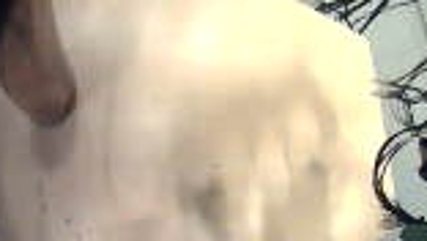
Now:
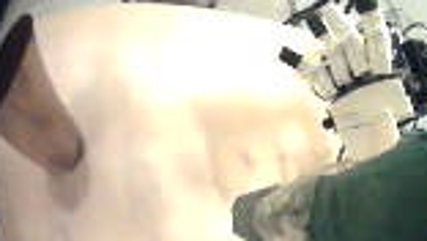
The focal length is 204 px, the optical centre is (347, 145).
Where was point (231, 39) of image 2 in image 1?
[259, 12]
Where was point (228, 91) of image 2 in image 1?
[247, 66]
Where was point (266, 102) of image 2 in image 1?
[286, 86]
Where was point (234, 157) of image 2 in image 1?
[241, 140]
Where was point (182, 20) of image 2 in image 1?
out of view
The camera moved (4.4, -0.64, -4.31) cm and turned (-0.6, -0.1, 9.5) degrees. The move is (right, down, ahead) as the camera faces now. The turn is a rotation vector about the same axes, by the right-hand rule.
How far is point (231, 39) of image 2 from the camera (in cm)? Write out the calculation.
Same point in image 1: (259, 12)
Lens distortion: too large to triangulate
Depth ≈ 46.5 cm
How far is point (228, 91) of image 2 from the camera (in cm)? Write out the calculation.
Same point in image 1: (247, 66)
Lens distortion: too large to triangulate
Depth ≈ 43.5 cm
